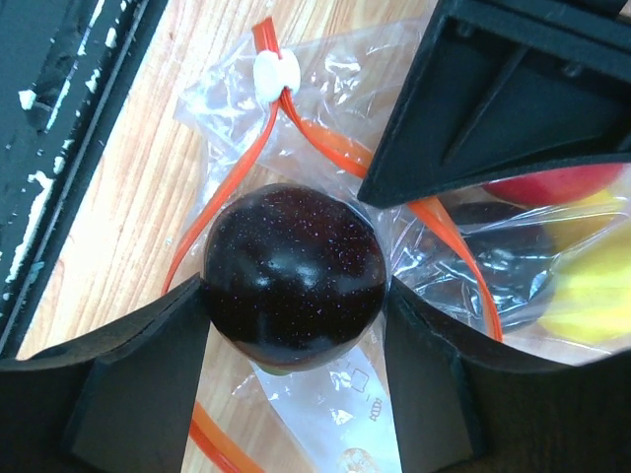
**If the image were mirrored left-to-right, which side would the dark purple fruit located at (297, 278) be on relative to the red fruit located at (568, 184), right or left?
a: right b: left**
a

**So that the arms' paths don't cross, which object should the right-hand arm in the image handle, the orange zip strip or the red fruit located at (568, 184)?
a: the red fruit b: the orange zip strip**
a

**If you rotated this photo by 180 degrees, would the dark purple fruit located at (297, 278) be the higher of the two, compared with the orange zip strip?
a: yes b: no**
a

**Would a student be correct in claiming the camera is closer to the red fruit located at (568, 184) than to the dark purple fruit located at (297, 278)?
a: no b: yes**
a

